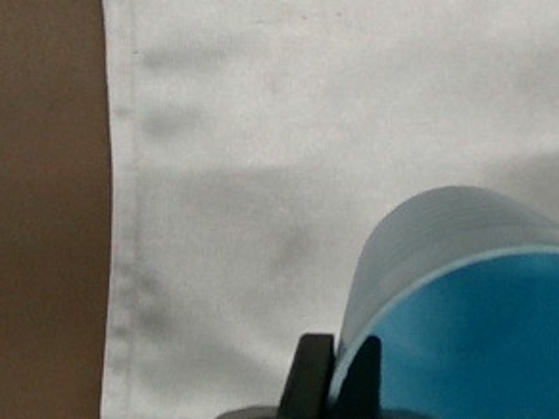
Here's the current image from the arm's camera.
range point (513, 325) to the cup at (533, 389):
2.0 cm
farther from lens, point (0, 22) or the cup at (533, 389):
point (0, 22)
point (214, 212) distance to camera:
31.3 cm
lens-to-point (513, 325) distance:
20.9 cm
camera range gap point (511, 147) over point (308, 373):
14.8 cm
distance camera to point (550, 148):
29.5 cm
